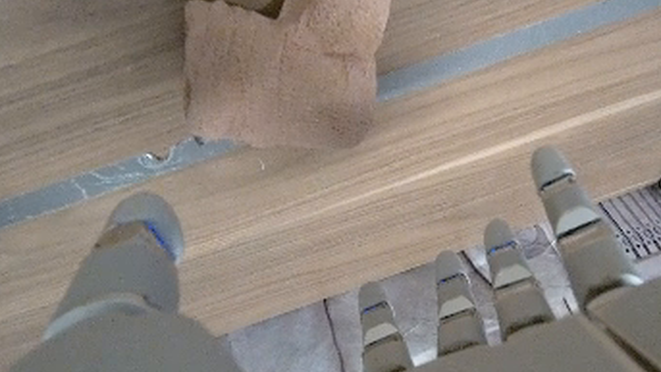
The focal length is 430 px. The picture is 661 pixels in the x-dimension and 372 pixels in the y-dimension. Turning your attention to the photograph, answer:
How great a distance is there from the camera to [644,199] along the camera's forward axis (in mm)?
454

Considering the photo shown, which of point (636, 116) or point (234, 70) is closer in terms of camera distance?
point (234, 70)

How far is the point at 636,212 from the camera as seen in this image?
44.5 centimetres

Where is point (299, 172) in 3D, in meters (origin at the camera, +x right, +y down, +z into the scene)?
(-0.018, -0.007, 0.304)

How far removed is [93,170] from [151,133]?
41mm

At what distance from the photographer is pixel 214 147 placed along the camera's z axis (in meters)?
0.270

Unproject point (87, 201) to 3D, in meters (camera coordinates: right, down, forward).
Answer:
(-0.140, 0.011, 0.284)

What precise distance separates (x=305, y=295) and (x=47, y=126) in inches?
11.15

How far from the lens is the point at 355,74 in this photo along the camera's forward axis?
19.3 centimetres

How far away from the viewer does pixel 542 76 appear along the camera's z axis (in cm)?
28.1

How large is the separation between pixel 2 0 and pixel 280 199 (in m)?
0.172

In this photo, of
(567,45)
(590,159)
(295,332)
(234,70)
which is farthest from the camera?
(295,332)

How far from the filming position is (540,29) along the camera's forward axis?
250 mm

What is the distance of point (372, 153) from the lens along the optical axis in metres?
0.306

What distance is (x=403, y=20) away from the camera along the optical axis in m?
0.229

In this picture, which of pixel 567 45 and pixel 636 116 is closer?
pixel 567 45

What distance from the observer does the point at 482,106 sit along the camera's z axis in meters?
0.291

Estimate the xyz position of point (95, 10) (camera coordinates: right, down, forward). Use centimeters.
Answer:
(-9.1, -6.3, 20.0)

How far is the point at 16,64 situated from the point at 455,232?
13.78 inches

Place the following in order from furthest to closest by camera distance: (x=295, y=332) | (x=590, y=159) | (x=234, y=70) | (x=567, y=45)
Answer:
(x=295, y=332) > (x=590, y=159) > (x=567, y=45) > (x=234, y=70)

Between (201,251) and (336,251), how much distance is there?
117 mm

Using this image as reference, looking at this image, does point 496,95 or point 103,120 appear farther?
point 496,95

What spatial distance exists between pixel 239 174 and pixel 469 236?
26.4 centimetres
